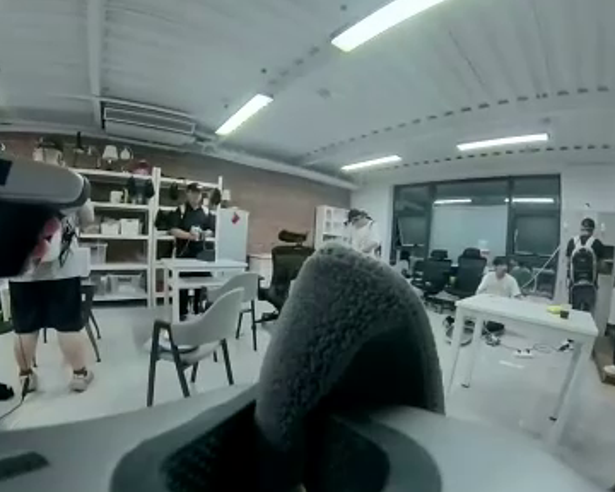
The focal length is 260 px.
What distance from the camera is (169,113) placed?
3179 millimetres

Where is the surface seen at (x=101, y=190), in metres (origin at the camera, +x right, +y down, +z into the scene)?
(-3.068, -0.879, 3.157)

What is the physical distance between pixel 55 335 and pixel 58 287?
142.6cm

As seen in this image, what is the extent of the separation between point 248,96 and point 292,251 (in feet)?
6.913

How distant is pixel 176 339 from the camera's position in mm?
1101

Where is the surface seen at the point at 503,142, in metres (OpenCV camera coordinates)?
(2.530, -1.345, 2.821)

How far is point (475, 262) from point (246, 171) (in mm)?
4399

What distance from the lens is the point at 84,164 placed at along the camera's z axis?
109.58 inches

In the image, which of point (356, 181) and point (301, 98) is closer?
point (301, 98)

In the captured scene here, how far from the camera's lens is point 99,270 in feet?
9.777

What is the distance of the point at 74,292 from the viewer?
1219mm

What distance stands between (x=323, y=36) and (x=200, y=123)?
2601 millimetres

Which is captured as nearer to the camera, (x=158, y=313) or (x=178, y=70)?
(x=178, y=70)

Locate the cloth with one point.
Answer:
(347, 330)

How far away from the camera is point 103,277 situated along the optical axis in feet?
9.507

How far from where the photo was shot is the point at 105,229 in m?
2.923

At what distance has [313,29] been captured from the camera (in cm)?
188.2

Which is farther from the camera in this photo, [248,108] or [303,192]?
[303,192]
